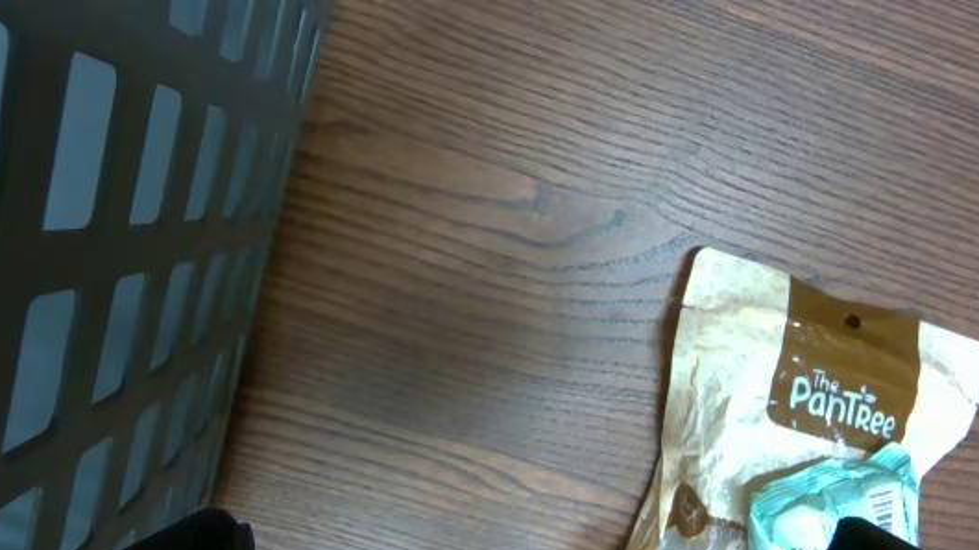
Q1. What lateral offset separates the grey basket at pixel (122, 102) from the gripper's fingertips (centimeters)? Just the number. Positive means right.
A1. -7

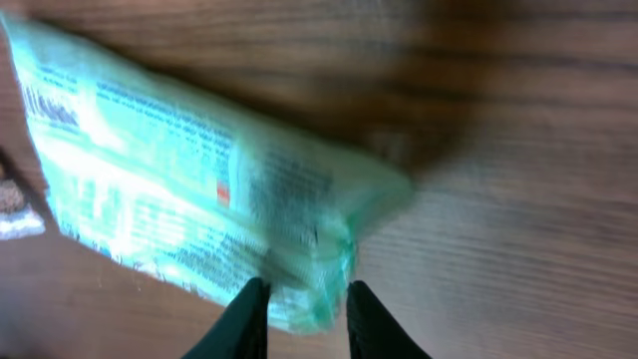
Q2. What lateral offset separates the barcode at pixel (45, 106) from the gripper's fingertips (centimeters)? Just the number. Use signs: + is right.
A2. -9

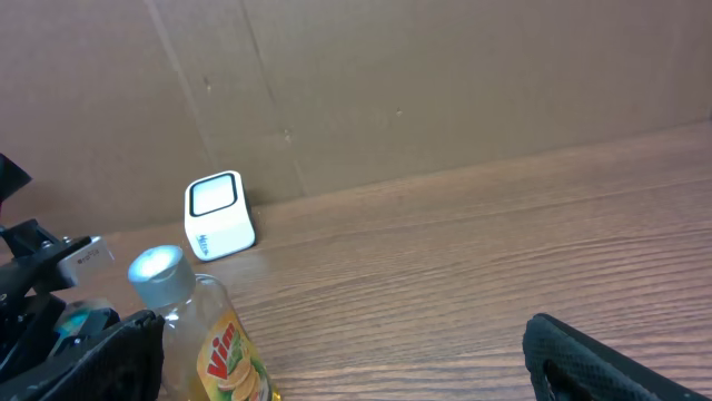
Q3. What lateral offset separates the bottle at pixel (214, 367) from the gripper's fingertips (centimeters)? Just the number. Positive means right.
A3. -9

